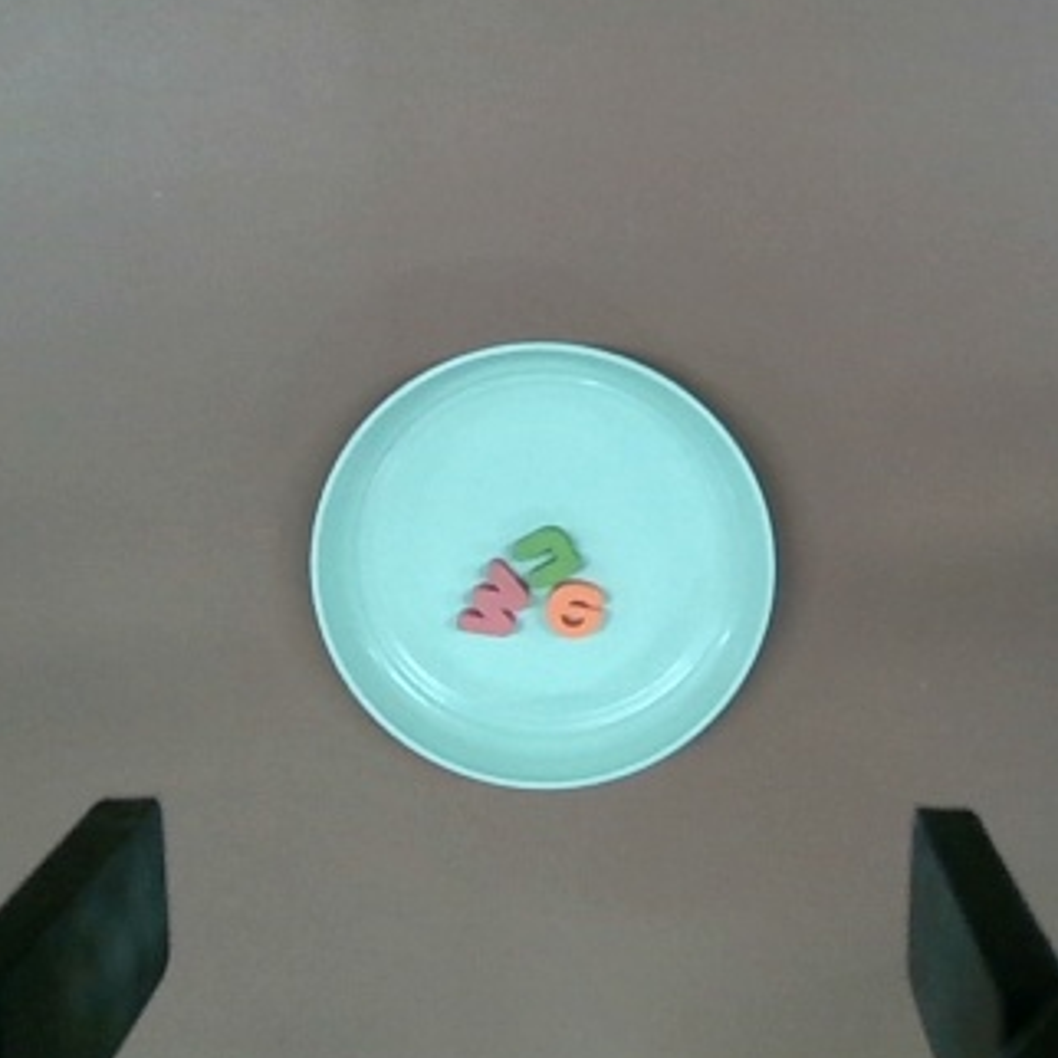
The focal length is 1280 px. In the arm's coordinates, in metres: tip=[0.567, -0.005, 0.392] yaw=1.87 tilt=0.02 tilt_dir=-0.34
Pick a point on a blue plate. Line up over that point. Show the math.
Blue plate: pixel (510, 441)
Where the gripper would land: (611, 391)
Error right in the image ~ -0.044 m
Error up in the image ~ -0.022 m
Image right, in the arm's axes = (cos(yaw), sin(yaw)) = (cos(1.87), sin(1.87)) = (-0.295, 0.956)
Image up, in the arm's axes = (-sin(yaw), cos(yaw)) = (-0.956, -0.295)
Move = error right * image right + error up * image up = -0.044 * (-0.295, 0.956) + (-0.022) * (-0.956, -0.295) = (0.034, -0.036) m
New position = tip + move = (0.567, -0.005) + (0.034, -0.036) = (0.601, -0.041) m
Length of the move = sqrt(0.034**2 + (-0.036)**2) = 0.050 m
Lined up before the move (within 0.02 m)? 0.050 >= 0.02, so no
